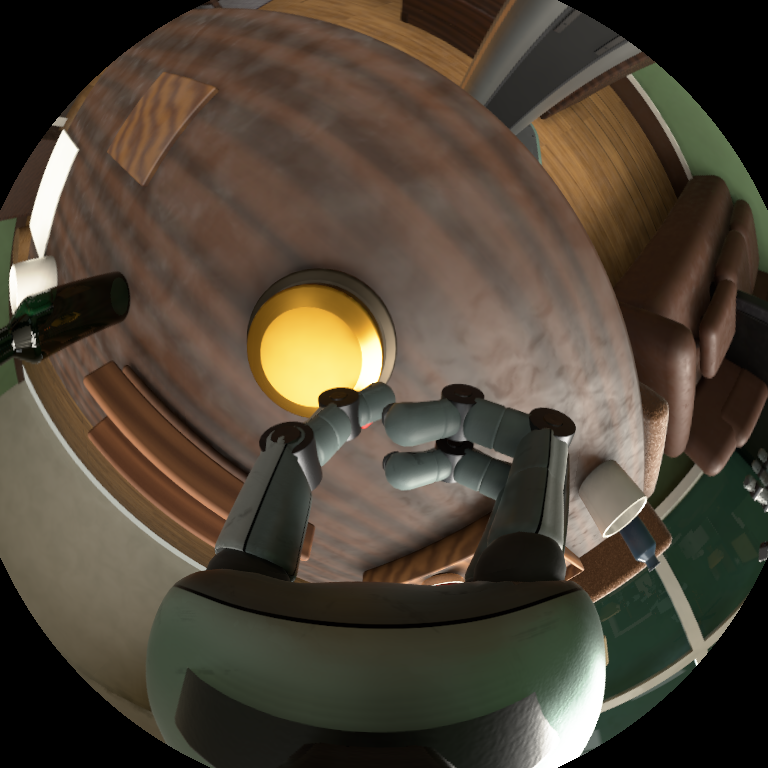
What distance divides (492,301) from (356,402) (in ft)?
0.462

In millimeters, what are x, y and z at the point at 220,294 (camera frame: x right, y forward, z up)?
(-137, 173, 75)

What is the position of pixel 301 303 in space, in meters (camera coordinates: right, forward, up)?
(-0.051, 0.147, 0.050)

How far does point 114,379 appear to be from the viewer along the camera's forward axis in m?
0.151

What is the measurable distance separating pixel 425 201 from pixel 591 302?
176 millimetres

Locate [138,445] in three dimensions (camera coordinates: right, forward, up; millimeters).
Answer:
(-221, 147, -55)

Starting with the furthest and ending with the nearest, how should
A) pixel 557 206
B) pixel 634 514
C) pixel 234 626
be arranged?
pixel 634 514
pixel 557 206
pixel 234 626

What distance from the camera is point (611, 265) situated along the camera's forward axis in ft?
2.651

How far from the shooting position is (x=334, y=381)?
0.558 feet

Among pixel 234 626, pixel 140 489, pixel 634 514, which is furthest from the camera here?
pixel 634 514

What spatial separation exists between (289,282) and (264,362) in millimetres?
59

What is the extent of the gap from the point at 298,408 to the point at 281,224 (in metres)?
0.140

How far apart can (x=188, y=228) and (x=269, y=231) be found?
0.282ft

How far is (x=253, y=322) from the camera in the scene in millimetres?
154

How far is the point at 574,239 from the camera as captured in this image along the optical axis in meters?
0.151

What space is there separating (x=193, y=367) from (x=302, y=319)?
0.147 metres

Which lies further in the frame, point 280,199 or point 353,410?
point 280,199

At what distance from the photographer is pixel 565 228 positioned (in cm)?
14.7

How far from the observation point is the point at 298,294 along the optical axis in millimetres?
146

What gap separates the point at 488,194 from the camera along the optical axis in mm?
142

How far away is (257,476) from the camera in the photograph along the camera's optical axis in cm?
6.3

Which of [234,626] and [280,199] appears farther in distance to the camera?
[280,199]

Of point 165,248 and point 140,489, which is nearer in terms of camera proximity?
point 165,248
